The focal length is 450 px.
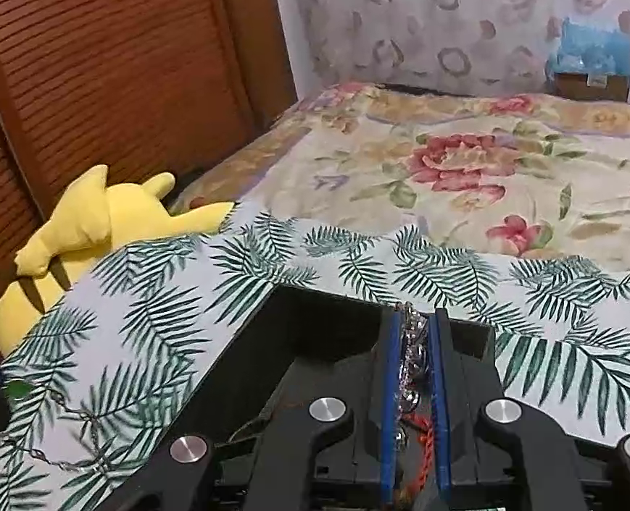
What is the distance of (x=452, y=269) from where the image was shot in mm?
684

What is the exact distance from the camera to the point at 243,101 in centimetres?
132.6

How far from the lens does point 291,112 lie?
1381 millimetres

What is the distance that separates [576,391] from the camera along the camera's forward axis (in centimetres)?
20.9

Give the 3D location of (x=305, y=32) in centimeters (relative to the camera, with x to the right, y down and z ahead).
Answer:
(-9.0, -114.1, 211.8)

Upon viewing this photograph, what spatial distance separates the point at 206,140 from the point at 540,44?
141.2cm

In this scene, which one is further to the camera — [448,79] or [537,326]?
[448,79]

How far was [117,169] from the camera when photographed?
100.2cm

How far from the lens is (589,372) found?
214 mm

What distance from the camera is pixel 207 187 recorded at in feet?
3.325

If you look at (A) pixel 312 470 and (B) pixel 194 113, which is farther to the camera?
(B) pixel 194 113

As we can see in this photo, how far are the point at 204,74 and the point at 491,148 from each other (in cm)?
81.2

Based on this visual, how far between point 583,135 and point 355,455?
1122 millimetres

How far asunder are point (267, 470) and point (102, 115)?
1.059 meters

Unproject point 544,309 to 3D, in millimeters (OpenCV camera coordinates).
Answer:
(318, 82, 566)

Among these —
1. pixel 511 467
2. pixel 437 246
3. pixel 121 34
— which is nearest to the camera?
pixel 511 467

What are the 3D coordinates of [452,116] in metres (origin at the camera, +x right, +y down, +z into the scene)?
(0.377, -0.388, 1.161)

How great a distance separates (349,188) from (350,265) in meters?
0.369

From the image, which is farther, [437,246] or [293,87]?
[293,87]

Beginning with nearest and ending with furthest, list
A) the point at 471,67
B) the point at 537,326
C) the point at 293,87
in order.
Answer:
1. the point at 537,326
2. the point at 471,67
3. the point at 293,87

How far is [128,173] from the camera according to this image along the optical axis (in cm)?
103.3

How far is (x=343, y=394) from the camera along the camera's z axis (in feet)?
0.299
